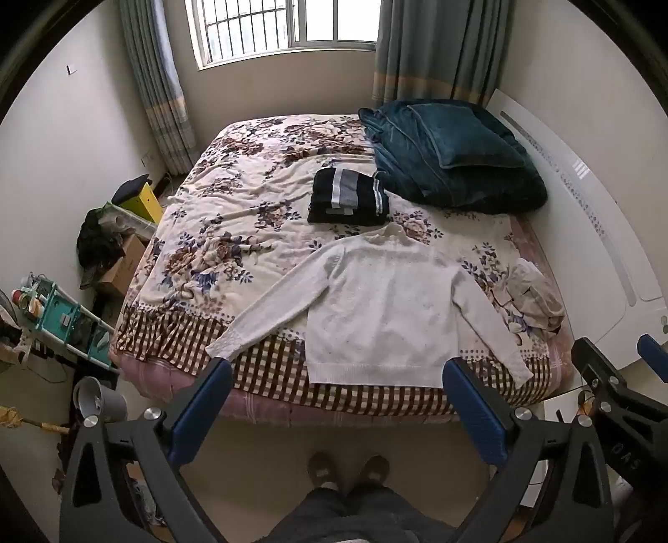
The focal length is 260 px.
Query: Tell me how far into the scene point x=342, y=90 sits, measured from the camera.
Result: I'd estimate 56.5 inches.
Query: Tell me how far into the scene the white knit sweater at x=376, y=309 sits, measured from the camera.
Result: I'd estimate 32.1 inches.
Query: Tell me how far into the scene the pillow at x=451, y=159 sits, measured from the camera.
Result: I'd estimate 34.9 inches.
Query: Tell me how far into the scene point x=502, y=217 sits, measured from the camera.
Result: I'd estimate 41.7 inches.
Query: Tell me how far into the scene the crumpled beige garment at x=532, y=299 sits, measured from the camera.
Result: I'd estimate 31.0 inches.
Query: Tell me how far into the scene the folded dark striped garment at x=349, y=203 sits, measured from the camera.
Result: I'd estimate 37.6 inches.
